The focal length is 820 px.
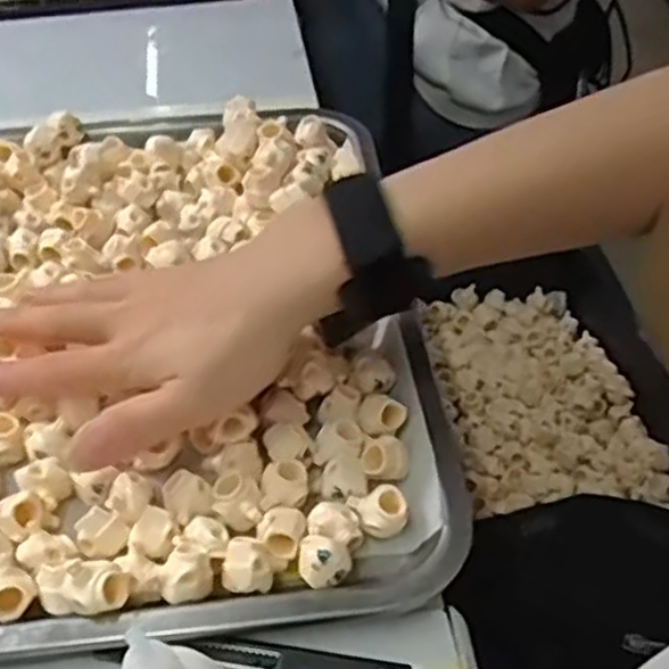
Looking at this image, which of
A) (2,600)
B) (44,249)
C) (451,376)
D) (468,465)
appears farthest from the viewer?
(451,376)

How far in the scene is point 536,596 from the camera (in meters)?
0.452

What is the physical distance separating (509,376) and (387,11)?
1.712 feet

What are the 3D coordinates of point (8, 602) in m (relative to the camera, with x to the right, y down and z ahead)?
(-0.121, 0.099, 0.294)

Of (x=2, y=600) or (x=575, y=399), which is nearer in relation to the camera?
(x=2, y=600)

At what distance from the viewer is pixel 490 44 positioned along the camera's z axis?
93.2 cm

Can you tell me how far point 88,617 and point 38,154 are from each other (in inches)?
11.75

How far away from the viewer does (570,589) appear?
0.455 metres

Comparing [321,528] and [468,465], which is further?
[468,465]

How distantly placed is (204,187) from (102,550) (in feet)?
0.786

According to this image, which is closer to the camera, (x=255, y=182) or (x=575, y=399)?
(x=255, y=182)

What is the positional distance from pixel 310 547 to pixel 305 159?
24.2cm

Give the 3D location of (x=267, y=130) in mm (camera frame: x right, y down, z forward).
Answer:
(-39, -117, 494)

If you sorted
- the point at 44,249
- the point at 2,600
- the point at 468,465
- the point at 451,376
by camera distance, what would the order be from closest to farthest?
the point at 2,600
the point at 44,249
the point at 468,465
the point at 451,376

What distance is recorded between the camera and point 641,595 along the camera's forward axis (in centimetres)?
45.1

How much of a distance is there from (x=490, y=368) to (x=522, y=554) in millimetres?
216

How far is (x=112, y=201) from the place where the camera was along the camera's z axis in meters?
0.468

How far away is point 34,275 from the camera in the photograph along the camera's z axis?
0.423 m

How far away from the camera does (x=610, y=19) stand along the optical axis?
1006 mm

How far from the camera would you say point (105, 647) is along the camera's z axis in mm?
289

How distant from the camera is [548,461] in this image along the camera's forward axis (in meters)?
0.610

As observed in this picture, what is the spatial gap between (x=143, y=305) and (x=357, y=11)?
2.533ft

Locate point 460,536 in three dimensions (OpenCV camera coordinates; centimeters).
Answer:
(4.9, 7.9, 31.0)
